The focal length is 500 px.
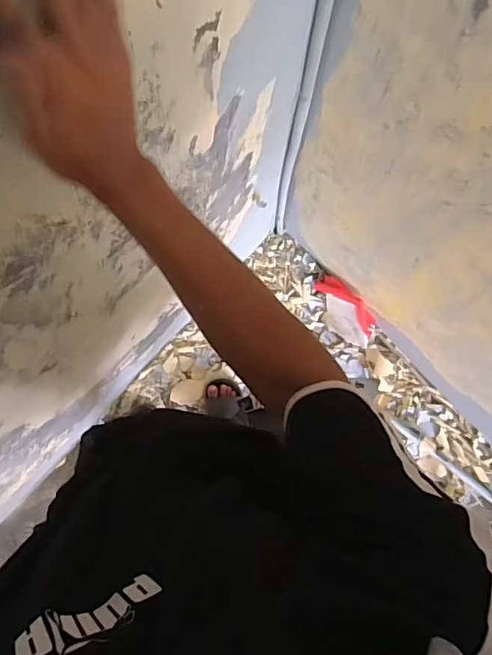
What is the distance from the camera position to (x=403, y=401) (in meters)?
1.444

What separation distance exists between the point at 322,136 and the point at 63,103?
0.608m

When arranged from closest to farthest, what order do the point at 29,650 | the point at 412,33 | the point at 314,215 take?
the point at 29,650 < the point at 412,33 < the point at 314,215

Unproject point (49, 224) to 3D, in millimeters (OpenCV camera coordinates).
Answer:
(-194, -98, 505)

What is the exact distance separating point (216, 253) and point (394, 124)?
397 millimetres

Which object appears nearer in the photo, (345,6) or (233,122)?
(345,6)

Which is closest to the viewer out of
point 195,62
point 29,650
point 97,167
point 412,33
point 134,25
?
point 29,650

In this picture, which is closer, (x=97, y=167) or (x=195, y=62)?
(x=97, y=167)

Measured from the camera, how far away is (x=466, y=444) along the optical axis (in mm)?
1405

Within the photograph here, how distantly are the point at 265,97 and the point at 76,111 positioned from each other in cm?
41.4

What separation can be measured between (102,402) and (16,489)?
32.6 centimetres

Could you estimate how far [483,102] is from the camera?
56.4 cm

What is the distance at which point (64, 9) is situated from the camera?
0.321 meters

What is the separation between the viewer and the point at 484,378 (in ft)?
3.624

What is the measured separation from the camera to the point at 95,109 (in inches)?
14.16

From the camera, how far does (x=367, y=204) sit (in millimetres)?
930

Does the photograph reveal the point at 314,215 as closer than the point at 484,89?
No

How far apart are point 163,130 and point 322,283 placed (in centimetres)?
89.9

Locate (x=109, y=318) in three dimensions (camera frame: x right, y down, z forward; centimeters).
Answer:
(-23.8, -1.0, 86.3)

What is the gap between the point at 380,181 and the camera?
0.835 m

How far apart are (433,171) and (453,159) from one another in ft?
0.141

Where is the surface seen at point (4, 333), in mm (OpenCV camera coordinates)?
(-287, 9, 583)

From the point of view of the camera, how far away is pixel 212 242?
0.431 metres
